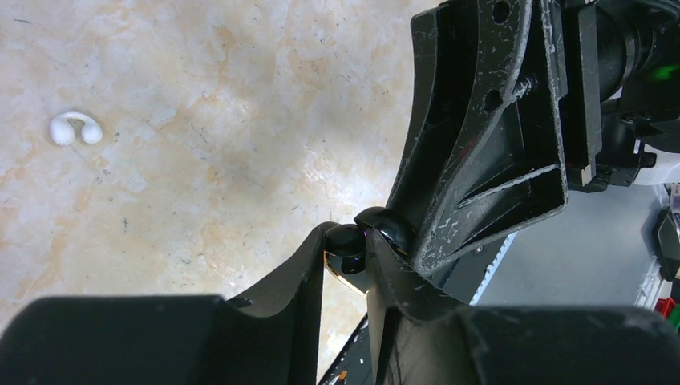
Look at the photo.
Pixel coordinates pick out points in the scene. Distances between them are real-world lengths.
<question>How far apart, point to point, are the point at [513, 265] and the point at [564, 87]? Reply in plain English.</question>
<answer>Close to 394 mm.</answer>
<question>Tell me how far into the scene the point at [611, 148] sits, measured from the camera. Reply in plain English.</question>
<answer>I'd say 321 mm.</answer>
<question>Estimate how far from the lens the point at [647, 233] is. Reply in plain English.</question>
<answer>The camera is 685 mm from the point at [647, 233].</answer>
